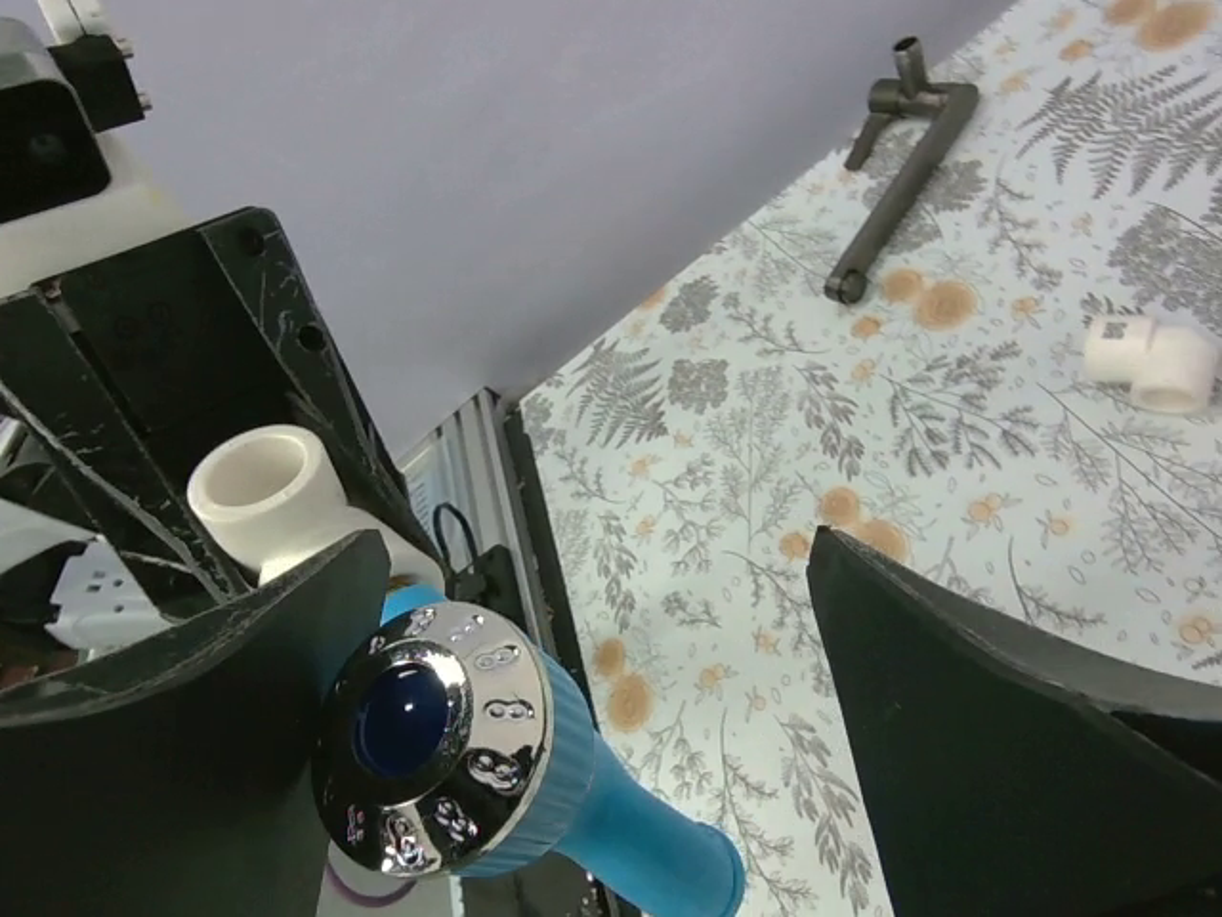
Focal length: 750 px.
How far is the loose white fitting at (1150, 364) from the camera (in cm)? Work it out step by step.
Actual span ≈ 4.4 cm
Edge pixels: (1140, 407), (1161, 324)
Span in the image = √((1161 − 1140)² + (407 − 324)²) = 86 px
Distance from the camera = focal length × actual span ÷ span in the image = 750 × 4.4 ÷ 86 = 38.4 cm
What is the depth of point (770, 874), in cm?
42.3
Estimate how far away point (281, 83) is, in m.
0.567
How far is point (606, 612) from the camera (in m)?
0.582
